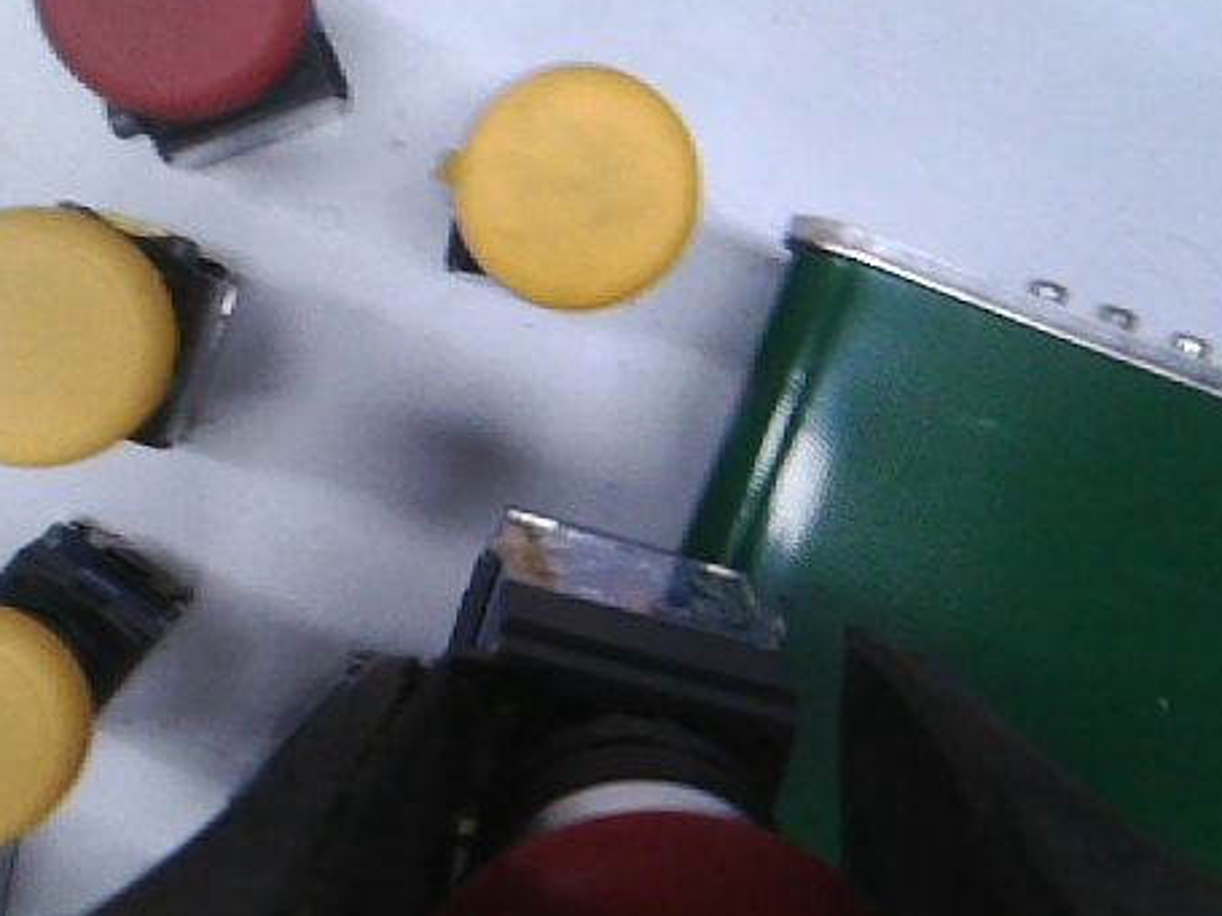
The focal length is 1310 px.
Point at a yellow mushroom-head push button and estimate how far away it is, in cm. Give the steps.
Location: (570, 173)
Opposite edges: (452, 186), (699, 186)
Apparent span = 699 - 452 = 247 px
Actual span ≈ 3.8 cm
Distance from the camera = focal length · actual span / apparent span = 1310 · 3.8 / 247 = 20.2 cm
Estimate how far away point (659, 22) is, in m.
0.276
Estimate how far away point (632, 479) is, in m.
0.284
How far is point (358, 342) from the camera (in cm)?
27.3
